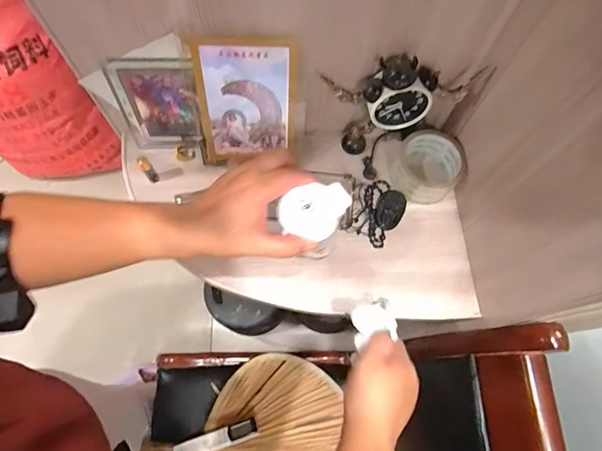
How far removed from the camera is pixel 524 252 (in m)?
0.375

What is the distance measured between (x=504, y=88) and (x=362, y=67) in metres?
0.159

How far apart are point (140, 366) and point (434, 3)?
1.181 metres

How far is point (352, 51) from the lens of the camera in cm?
44.0

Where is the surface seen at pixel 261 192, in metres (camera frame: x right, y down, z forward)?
(-0.035, -0.029, 0.332)

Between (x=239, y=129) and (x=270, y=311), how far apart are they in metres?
0.607

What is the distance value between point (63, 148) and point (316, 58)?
1.133 metres

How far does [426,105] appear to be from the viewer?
18.57 inches

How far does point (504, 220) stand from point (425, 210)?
0.118 meters

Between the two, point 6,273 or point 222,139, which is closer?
point 6,273

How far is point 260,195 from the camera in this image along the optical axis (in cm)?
33.3

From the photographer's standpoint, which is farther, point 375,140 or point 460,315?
point 375,140

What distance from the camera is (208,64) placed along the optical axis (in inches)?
16.59

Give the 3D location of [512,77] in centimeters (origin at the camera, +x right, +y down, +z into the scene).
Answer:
(21.8, -15.3, 38.9)

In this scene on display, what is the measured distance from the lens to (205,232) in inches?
13.16

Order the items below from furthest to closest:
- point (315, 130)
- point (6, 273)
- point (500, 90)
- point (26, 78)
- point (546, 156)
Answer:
point (26, 78) → point (315, 130) → point (500, 90) → point (546, 156) → point (6, 273)

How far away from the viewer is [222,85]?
443 mm

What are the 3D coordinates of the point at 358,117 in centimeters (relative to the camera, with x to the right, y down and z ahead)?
(8.2, -15.4, 53.5)

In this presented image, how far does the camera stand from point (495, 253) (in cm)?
42.4

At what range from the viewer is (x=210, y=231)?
0.334 m

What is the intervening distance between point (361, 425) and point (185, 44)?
413 millimetres

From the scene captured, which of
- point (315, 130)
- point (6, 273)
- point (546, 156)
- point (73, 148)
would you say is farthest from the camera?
point (73, 148)
